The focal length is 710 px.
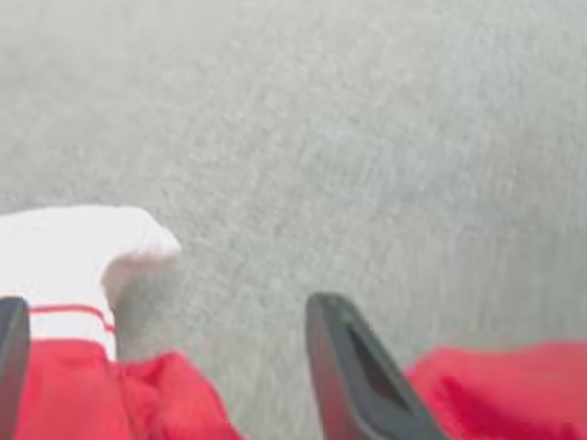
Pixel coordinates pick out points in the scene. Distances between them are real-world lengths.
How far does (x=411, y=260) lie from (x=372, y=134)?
0.203 feet

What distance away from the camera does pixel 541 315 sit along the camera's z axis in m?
0.244

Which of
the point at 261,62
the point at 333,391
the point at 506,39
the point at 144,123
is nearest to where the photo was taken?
the point at 333,391

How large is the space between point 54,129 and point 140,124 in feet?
0.108

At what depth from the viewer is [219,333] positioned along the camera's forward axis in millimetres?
207

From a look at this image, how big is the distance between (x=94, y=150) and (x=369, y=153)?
4.05 inches

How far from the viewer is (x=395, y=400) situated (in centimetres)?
8.9

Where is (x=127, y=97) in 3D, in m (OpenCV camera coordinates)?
(-0.066, -0.049, 0.277)

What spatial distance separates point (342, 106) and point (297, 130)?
0.026 metres

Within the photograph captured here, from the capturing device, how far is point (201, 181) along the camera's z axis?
25.0cm

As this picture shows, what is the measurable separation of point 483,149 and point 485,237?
4.7cm

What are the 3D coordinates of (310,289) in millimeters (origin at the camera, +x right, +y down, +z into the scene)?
(5, 22, 227)

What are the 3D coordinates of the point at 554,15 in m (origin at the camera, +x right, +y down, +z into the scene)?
(0.120, -0.096, 0.371)

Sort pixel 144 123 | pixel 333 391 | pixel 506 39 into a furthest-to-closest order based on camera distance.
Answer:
pixel 506 39 > pixel 144 123 > pixel 333 391

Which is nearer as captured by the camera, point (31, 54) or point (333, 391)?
point (333, 391)

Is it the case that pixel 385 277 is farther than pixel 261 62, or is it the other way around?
pixel 261 62

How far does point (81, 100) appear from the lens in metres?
0.271

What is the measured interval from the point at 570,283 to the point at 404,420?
189 mm

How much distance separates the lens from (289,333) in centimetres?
21.3

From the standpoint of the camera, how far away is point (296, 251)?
236 mm

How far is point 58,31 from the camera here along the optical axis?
30.4 cm

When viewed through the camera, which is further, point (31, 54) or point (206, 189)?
point (31, 54)

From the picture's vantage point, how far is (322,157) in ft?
0.889
